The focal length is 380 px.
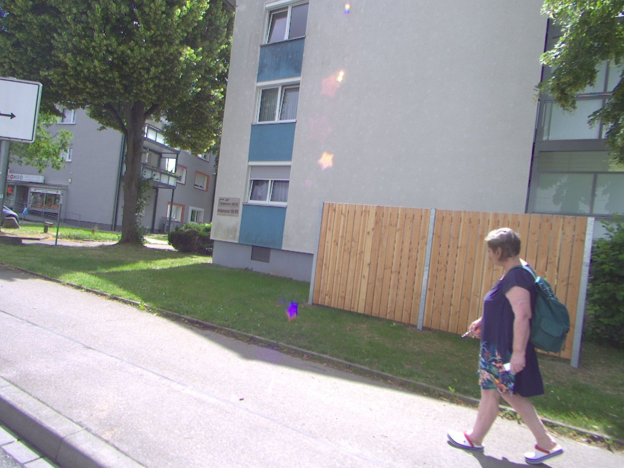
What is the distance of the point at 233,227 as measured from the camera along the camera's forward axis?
13.2 meters

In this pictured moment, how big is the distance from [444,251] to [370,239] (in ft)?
4.09

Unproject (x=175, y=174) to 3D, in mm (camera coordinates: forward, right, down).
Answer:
(29654, -10622, -4425)

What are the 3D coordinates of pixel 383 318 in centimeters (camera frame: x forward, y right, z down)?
(667, 122, 140)

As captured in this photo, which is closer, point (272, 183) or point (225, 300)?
point (225, 300)

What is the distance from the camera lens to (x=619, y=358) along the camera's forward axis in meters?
6.15

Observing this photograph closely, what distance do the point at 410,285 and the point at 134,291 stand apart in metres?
4.98

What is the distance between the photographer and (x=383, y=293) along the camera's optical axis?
671 cm

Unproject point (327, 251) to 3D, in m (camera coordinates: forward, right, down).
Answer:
(7.30, 0.30, 0.33)

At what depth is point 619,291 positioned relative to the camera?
245 inches

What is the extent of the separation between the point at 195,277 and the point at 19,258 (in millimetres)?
4533

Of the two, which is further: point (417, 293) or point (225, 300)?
point (225, 300)

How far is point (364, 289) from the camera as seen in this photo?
6884 millimetres

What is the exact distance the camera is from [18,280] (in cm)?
701

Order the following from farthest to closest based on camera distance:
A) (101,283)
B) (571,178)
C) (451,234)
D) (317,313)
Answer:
(571,178), (101,283), (317,313), (451,234)

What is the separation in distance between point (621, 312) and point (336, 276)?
15.1 feet

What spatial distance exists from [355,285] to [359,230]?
964 millimetres

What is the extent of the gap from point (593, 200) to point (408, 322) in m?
5.63

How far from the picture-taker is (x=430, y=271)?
250 inches

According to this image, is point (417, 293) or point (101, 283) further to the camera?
point (101, 283)

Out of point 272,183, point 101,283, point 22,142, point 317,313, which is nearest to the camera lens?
point 317,313

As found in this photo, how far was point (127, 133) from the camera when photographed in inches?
605

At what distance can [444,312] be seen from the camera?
6224mm
